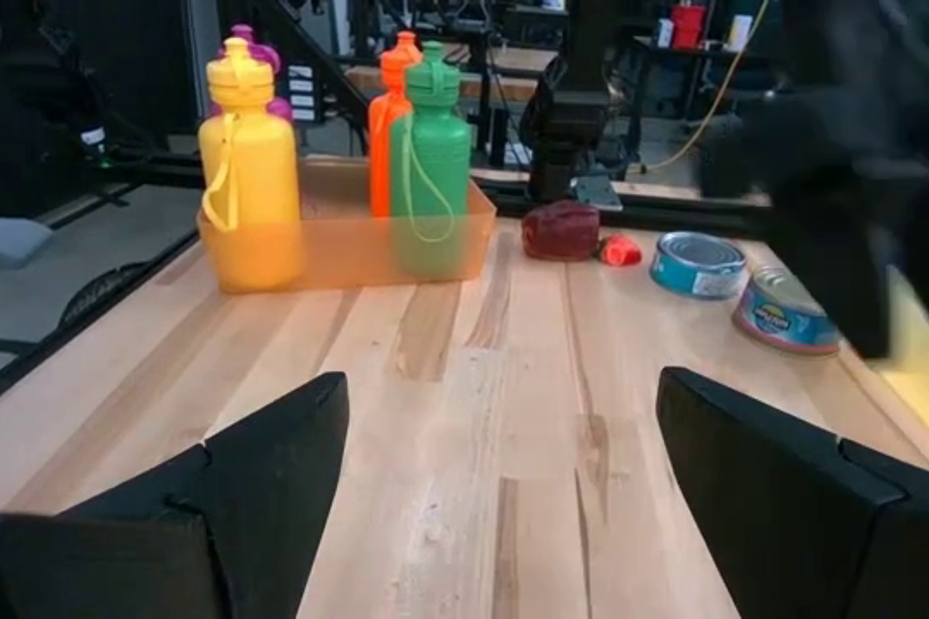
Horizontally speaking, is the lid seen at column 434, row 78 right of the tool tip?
No.

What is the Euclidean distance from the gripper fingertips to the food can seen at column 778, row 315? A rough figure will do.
413 millimeters.

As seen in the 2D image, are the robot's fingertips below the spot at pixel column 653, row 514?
No.

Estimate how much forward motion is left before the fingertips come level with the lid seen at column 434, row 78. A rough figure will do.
400 millimeters.

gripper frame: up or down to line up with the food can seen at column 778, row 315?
Down.

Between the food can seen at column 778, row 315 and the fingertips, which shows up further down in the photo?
The fingertips.

